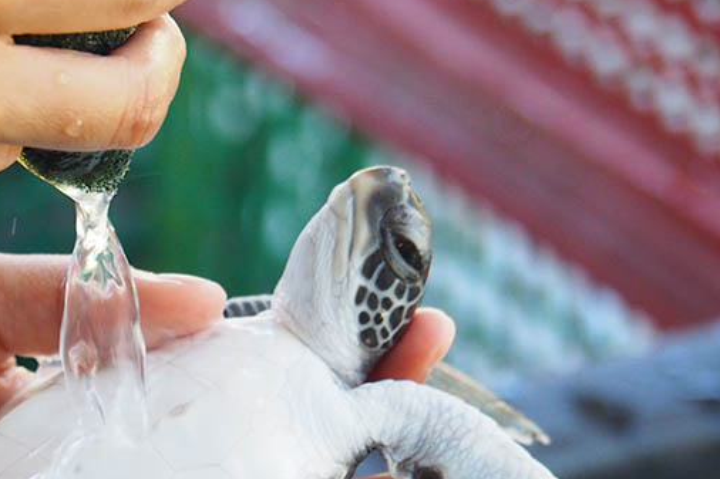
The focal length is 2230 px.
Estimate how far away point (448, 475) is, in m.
0.449
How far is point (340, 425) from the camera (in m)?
0.459
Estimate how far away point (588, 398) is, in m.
0.619
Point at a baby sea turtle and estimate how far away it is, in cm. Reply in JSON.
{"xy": [204, 474], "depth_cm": 44.0}
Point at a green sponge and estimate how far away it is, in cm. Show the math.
Location: (78, 161)
Edges: (78, 188), (80, 33)
Size in pixels = sqrt((80 - 78)^2 + (188 - 33)^2) = 155 px
Physical size ≈ 2.7 cm
Distance from the camera = focal length * physical size / size in pixels = 2230 * 2.7 / 155 = 38.8 cm
